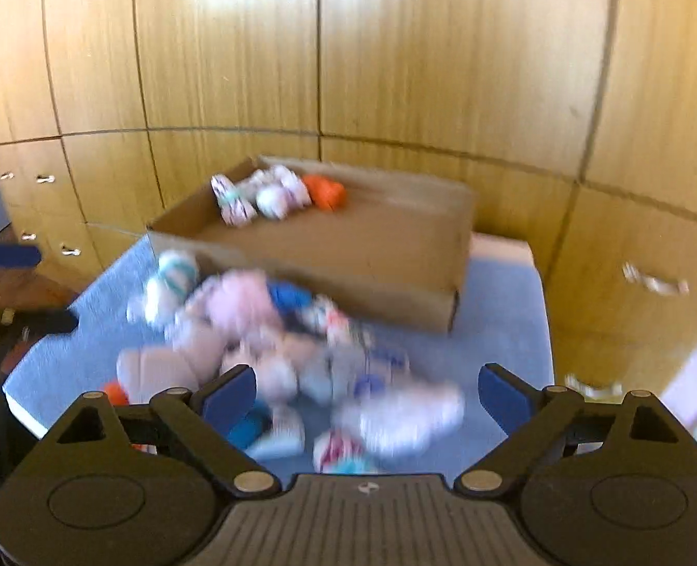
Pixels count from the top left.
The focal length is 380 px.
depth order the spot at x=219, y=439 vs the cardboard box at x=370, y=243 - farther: The cardboard box at x=370, y=243
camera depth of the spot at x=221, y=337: 10.1 inches
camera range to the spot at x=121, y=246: 29.5 inches
